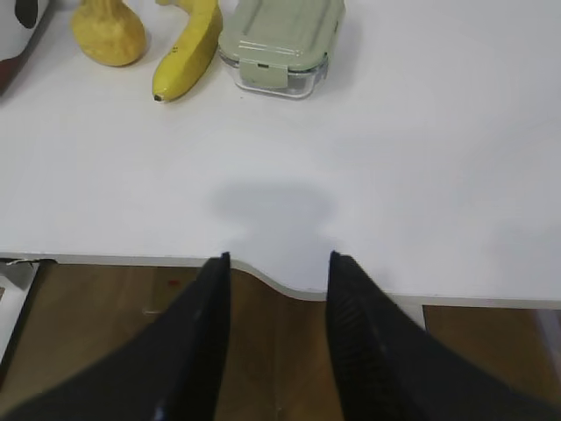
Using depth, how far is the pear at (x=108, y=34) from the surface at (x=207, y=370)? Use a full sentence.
The Euclidean distance from the pear at (x=108, y=34) to the surface at (x=207, y=370) measures 0.423 metres.
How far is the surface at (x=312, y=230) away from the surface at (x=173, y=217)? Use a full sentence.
The distance of the surface at (x=312, y=230) from the surface at (x=173, y=217) is about 0.117 metres.
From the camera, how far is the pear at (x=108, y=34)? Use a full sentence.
The camera sees the pear at (x=108, y=34) at a depth of 0.430 metres.
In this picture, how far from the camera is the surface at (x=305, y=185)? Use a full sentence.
From where the picture was taken, the surface at (x=305, y=185) is about 0.377 metres away.
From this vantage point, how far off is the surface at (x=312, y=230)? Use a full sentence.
From the lens, the surface at (x=312, y=230) is about 0.351 metres away.
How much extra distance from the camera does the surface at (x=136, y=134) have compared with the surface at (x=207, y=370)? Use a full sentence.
Seen from the camera, the surface at (x=136, y=134) lies further off than the surface at (x=207, y=370) by about 0.326 metres.
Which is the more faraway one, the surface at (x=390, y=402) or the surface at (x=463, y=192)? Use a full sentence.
Comparing how far the surface at (x=390, y=402) and the surface at (x=463, y=192) are from the camera, the farther is the surface at (x=463, y=192).
